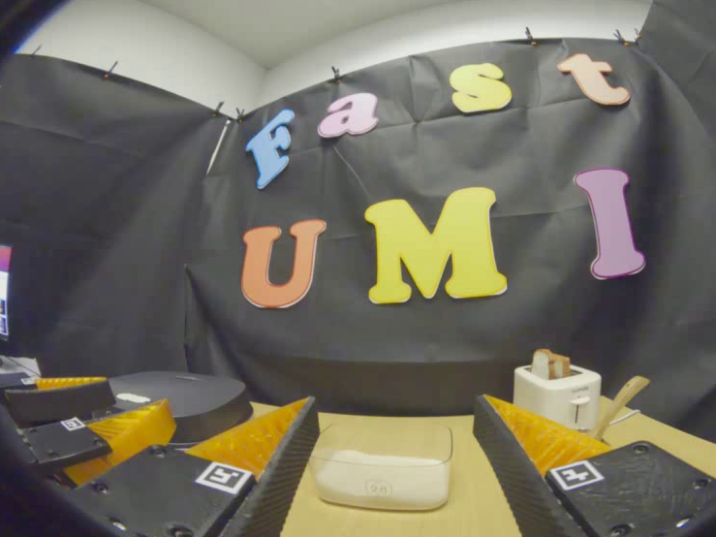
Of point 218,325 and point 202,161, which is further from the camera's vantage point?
point 202,161

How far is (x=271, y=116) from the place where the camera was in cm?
126.2

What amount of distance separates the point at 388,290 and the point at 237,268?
574 millimetres

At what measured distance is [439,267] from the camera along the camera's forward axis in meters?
0.791

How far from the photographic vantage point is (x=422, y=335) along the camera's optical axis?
0.777 m

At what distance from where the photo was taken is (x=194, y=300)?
1131 mm

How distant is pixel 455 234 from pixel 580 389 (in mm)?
520

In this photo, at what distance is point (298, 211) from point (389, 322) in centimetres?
51.9

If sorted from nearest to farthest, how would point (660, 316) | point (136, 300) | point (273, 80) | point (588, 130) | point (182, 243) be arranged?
point (660, 316) → point (588, 130) → point (136, 300) → point (182, 243) → point (273, 80)

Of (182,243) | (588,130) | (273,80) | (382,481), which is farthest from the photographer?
(273,80)

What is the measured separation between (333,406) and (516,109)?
3.792ft

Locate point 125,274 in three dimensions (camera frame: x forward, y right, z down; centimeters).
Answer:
(95.4, -87.1, 1.0)

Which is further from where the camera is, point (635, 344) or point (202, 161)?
point (202, 161)

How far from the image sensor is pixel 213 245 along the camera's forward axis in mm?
1141

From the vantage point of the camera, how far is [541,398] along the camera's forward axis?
464mm

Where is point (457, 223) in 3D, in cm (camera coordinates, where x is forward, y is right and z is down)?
(79.1, 25.6, -13.6)

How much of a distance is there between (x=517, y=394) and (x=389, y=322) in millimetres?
389

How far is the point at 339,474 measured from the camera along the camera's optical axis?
0.334 meters

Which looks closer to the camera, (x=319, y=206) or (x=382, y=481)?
(x=382, y=481)

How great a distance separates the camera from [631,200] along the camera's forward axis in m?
0.573

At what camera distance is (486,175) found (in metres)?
0.782

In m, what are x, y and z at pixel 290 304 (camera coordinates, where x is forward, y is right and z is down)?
(0.960, -0.209, 0.123)

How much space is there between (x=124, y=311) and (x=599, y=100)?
1.766 metres
